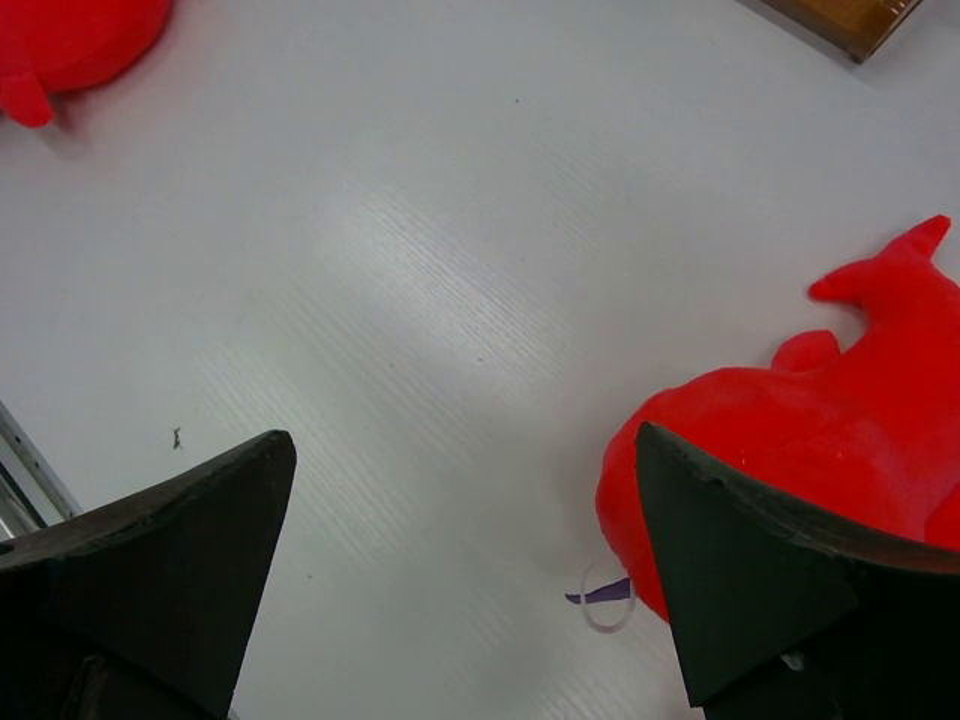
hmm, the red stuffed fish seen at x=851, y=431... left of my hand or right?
Right, I think.
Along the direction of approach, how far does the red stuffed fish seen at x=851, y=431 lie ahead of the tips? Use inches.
1.3 inches forward.
